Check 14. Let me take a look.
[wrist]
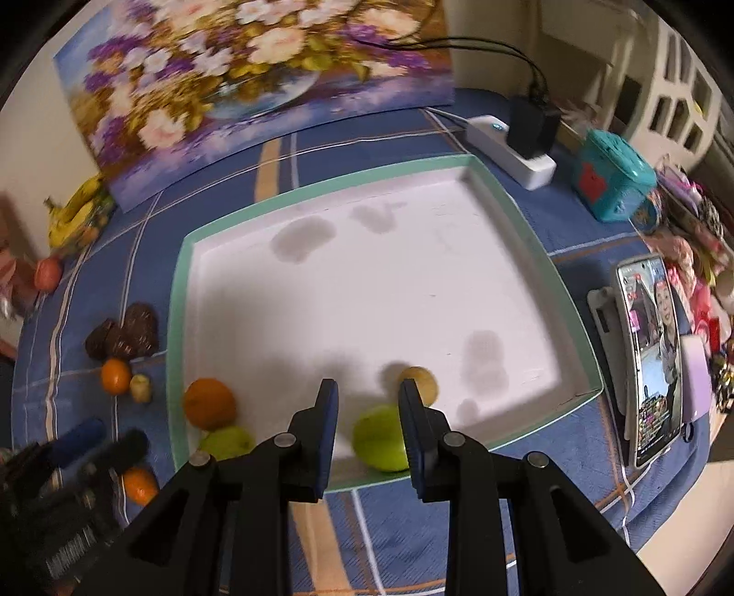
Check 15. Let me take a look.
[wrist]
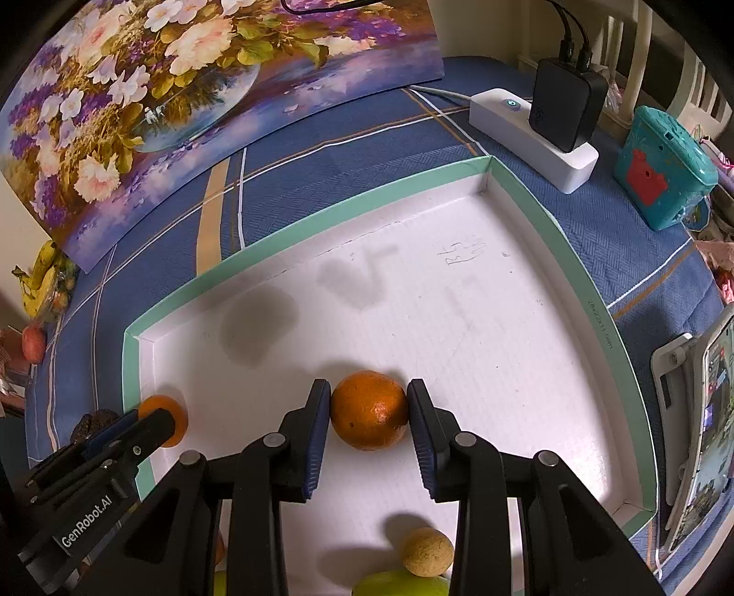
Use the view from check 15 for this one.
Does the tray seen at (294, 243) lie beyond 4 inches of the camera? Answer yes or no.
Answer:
yes
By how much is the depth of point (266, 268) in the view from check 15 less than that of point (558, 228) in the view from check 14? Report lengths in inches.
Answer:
2.0 inches
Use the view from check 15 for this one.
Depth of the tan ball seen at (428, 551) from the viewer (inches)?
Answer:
3.4 inches
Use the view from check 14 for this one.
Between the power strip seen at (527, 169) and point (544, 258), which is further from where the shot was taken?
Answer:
the power strip seen at (527, 169)
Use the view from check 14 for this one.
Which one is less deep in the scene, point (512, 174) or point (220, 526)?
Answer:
point (220, 526)
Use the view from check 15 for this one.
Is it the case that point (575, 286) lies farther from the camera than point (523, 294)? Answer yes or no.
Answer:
no
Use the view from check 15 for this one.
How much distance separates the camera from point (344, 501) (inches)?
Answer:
4.7 inches
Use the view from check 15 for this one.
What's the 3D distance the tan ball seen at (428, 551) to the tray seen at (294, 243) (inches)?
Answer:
6.9 inches
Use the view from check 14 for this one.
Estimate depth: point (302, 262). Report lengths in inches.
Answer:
8.9 inches
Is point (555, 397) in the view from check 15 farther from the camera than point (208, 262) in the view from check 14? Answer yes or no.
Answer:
no
